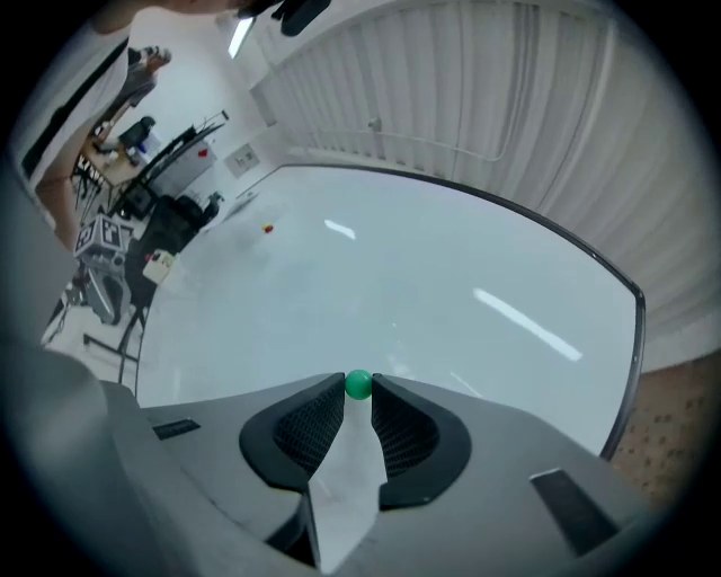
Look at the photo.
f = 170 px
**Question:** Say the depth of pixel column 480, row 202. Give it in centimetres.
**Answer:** 20.8

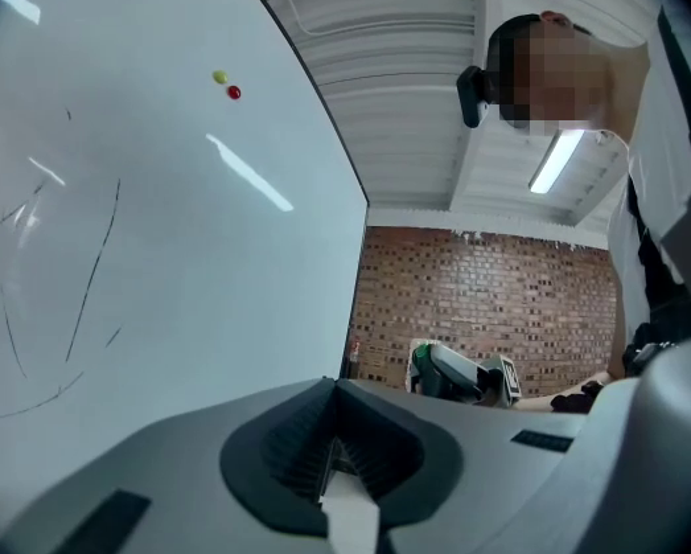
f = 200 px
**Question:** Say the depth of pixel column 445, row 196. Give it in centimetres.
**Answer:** 223.6

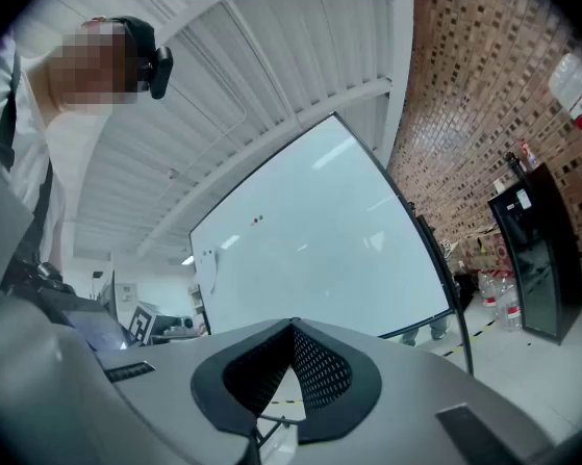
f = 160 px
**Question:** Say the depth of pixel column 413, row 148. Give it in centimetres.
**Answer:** 167.8

